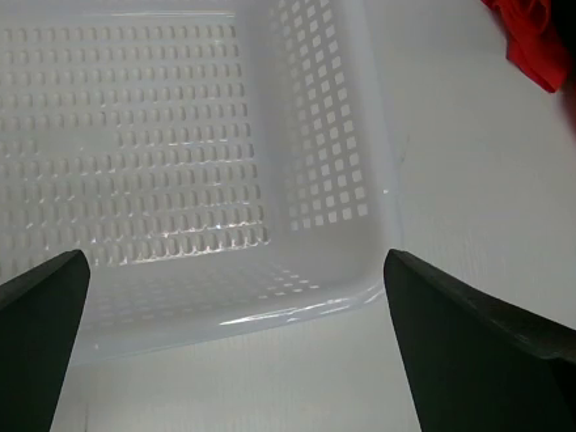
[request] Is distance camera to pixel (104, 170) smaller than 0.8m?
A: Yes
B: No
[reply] A
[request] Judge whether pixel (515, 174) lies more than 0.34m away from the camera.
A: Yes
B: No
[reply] A
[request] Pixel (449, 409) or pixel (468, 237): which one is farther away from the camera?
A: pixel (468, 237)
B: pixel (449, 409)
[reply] A
